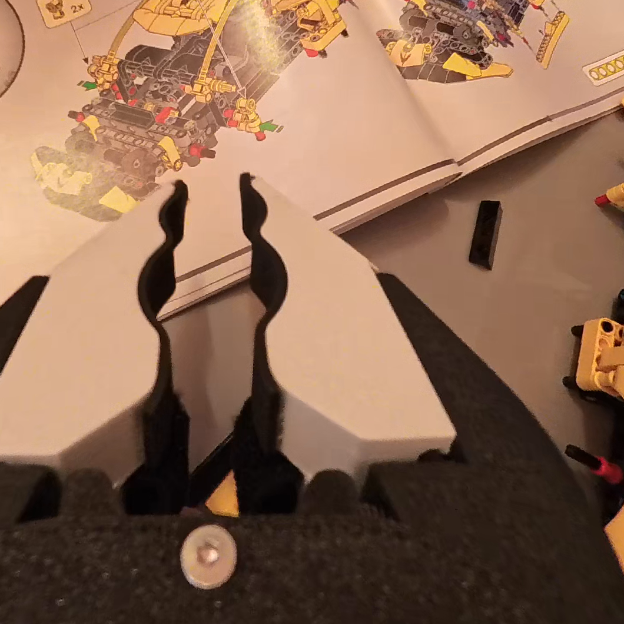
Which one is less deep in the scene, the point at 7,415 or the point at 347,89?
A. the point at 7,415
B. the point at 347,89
A.

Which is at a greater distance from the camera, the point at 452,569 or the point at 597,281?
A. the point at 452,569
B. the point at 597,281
B.

